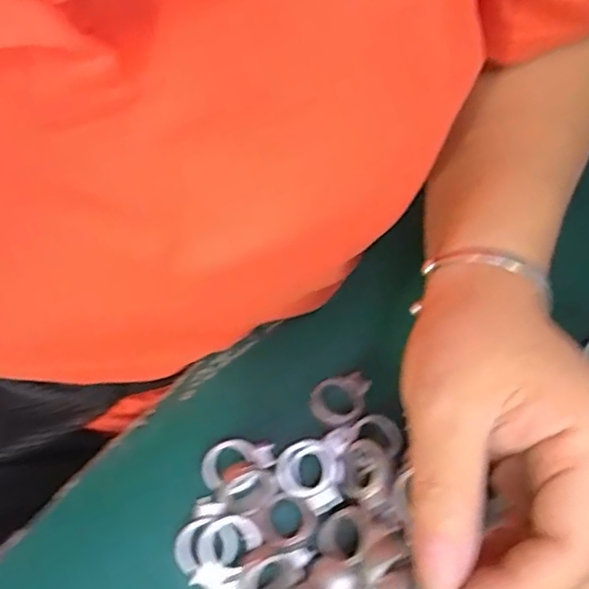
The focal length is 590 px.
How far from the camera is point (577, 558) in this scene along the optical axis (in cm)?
15.9

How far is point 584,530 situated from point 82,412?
280 mm

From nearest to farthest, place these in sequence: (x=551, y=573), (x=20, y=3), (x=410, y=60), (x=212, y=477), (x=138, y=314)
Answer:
(x=20, y=3) → (x=551, y=573) → (x=410, y=60) → (x=138, y=314) → (x=212, y=477)

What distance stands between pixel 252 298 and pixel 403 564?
0.131m

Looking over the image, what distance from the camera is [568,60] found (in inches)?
10.53

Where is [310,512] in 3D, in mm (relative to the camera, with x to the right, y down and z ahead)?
(8, 105, 282)

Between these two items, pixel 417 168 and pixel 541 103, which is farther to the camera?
pixel 541 103

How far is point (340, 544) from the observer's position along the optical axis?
0.916 feet

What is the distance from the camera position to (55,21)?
0.454ft

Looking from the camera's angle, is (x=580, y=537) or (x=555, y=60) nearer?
(x=580, y=537)

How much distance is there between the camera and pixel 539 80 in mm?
262

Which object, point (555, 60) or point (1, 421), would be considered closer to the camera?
point (555, 60)

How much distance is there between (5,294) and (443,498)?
16.1cm

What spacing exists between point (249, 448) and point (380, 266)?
12.7 cm

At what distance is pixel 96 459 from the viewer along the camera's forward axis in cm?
30.3

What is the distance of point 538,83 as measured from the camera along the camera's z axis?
26.2 centimetres

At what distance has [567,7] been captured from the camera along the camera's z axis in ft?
0.737

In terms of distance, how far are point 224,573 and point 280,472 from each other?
0.051 meters

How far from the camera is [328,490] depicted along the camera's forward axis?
0.283 meters

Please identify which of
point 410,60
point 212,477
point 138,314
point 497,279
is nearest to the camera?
point 410,60

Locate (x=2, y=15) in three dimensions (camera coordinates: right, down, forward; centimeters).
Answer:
(-6.6, -6.3, 13.3)

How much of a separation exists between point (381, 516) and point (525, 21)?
8.64 inches

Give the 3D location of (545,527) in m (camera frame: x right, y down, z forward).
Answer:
(0.071, 0.066, 0.166)
